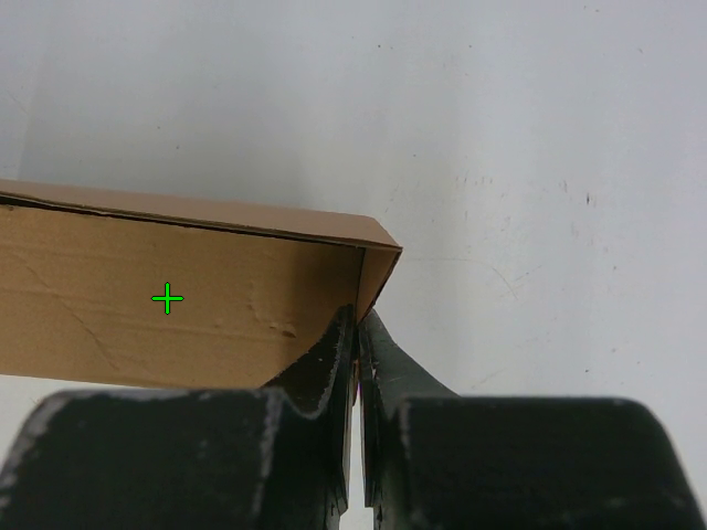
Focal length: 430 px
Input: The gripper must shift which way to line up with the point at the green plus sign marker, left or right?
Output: left
